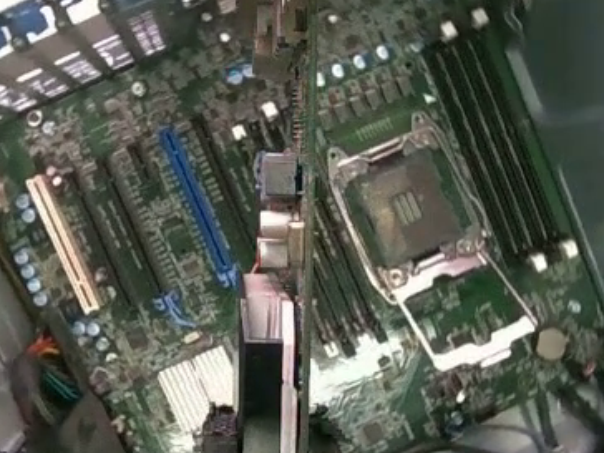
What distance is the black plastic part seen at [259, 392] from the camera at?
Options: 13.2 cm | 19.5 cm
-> 13.2 cm
